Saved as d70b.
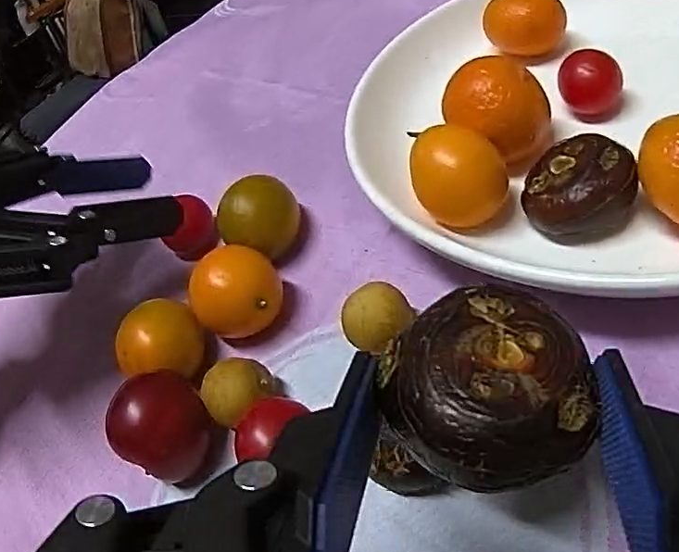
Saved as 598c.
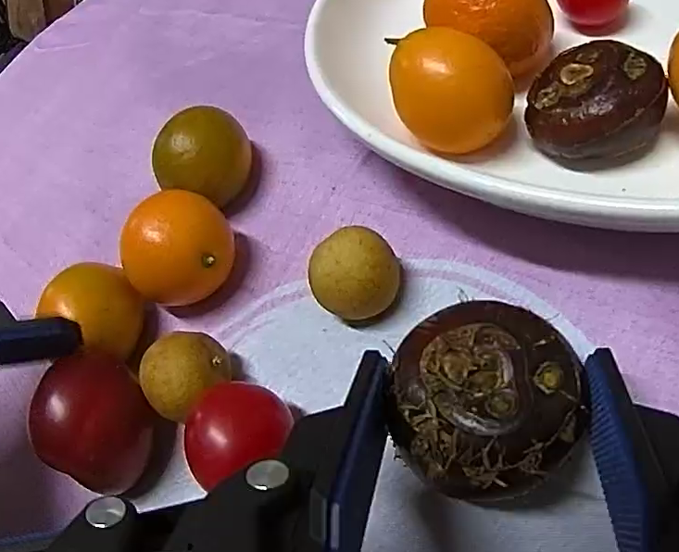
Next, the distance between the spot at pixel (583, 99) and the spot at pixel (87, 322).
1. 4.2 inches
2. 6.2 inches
2
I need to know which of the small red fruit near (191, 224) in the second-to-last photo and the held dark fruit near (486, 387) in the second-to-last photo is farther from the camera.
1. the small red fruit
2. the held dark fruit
1
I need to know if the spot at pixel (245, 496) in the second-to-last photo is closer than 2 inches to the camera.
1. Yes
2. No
2
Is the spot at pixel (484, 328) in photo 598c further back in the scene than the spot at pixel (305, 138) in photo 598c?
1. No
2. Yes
1
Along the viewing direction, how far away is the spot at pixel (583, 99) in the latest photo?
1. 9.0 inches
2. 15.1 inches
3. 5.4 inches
3
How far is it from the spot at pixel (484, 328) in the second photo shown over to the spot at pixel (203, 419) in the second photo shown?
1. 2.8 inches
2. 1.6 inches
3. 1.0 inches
1
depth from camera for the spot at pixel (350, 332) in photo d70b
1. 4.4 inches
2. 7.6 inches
2
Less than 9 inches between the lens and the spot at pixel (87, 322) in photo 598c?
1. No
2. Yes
2
